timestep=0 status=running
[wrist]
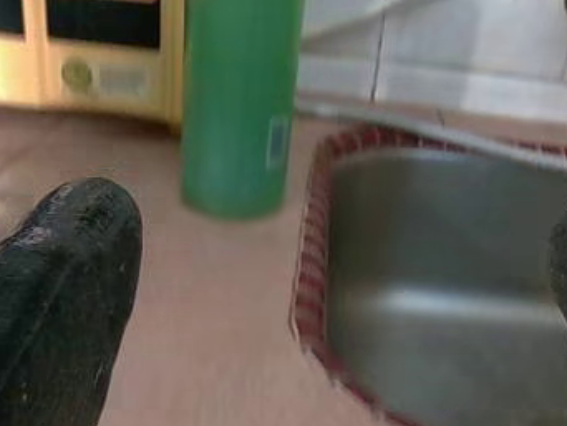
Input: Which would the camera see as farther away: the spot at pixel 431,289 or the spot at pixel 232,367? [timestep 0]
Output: The spot at pixel 431,289 is further away.
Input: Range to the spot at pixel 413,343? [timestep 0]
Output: The camera is 536mm from the spot at pixel 413,343.
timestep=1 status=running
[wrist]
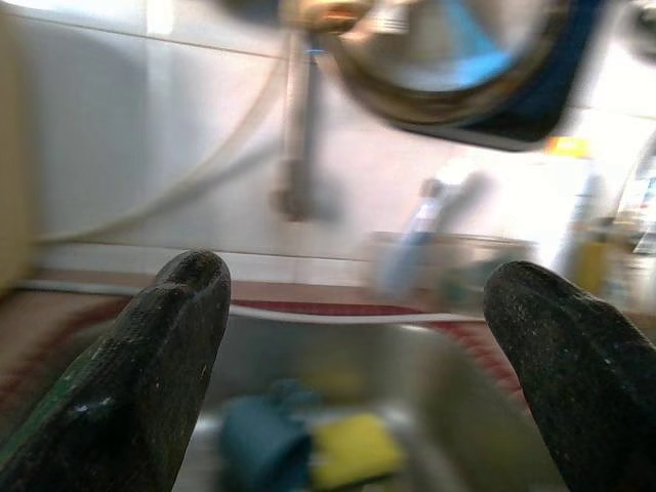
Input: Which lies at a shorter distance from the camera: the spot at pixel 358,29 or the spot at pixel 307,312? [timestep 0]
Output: It's the spot at pixel 307,312.
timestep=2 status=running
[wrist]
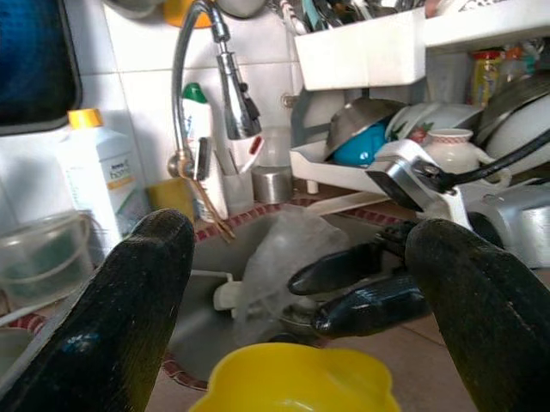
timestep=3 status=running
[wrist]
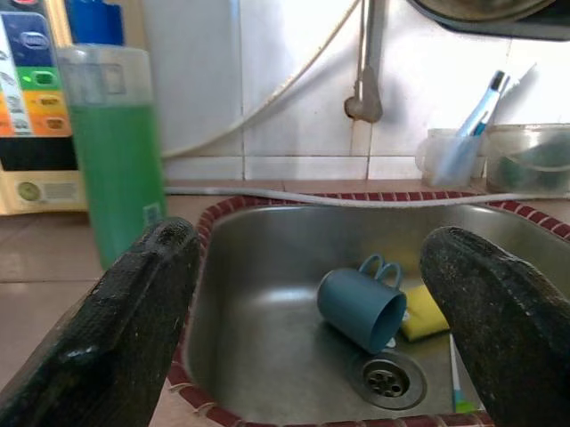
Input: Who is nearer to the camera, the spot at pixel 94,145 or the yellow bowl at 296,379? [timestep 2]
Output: I'd say the yellow bowl at 296,379.
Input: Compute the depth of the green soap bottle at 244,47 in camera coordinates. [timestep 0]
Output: 318mm or so.
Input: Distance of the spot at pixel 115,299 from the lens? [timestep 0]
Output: Approximately 91mm.
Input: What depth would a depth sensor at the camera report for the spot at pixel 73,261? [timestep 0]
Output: Close to 77mm.
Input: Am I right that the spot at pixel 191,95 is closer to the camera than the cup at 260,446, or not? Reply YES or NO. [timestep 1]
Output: NO.
